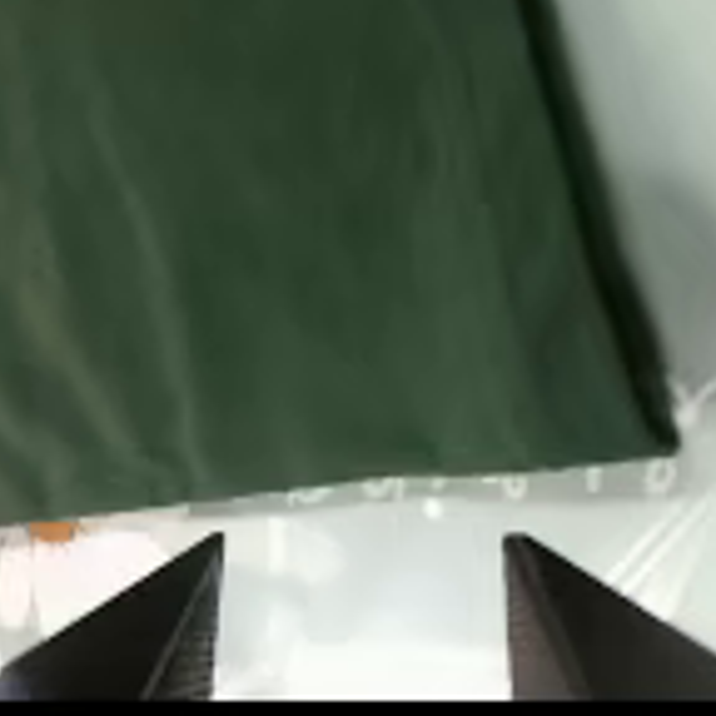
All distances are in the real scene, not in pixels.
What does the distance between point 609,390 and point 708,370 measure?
0.018 m

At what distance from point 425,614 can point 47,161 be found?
5.32 inches

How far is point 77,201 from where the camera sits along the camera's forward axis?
0.869 feet

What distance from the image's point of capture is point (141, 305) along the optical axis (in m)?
0.264

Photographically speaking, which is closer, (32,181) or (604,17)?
(604,17)

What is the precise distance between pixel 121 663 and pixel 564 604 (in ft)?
0.204

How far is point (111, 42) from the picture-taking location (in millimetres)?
239

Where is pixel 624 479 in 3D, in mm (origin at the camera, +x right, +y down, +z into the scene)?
(47, 21, 201)

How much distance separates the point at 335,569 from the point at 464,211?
94 mm

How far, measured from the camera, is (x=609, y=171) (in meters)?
0.181

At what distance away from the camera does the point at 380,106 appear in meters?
0.203

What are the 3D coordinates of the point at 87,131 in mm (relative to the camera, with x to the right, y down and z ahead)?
(-61, -51, 254)

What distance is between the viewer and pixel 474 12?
18.5cm

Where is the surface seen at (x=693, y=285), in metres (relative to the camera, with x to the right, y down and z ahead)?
(0.053, -0.011, 0.180)

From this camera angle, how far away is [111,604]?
16.0 cm

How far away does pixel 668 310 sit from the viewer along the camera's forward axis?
0.602ft

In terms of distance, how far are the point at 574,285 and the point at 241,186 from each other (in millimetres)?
75

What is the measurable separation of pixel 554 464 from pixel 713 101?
0.234 ft

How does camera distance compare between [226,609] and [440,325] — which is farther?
[226,609]

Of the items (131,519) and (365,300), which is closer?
(365,300)

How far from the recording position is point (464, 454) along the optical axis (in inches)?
8.62
